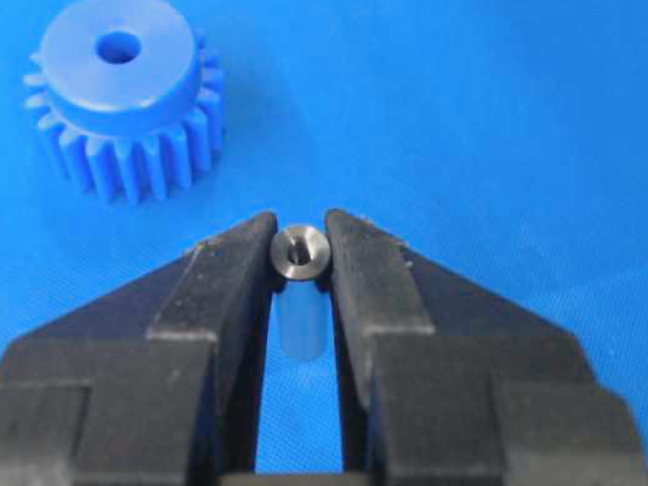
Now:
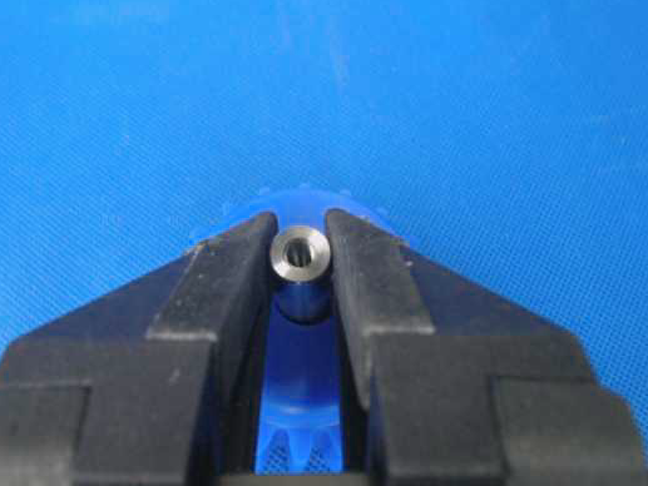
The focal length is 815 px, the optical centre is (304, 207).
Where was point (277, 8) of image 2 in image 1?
out of view
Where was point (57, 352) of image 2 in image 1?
on the gripper
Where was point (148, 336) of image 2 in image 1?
on the gripper
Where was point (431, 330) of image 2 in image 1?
on the gripper
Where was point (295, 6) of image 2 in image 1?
out of view
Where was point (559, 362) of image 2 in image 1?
on the gripper
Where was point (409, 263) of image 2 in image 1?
on the gripper
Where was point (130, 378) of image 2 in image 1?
on the gripper
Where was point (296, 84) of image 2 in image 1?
out of view
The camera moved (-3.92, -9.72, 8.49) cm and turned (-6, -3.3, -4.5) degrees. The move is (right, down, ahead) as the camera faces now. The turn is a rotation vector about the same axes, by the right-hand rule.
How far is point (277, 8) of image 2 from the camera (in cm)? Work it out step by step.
Same point in image 1: out of view, so can't triangulate
Estimated depth ≈ 25.0 cm
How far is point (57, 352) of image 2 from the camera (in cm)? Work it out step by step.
Same point in image 1: it moves with the camera, so can't triangulate
Estimated depth ≈ 9.2 cm
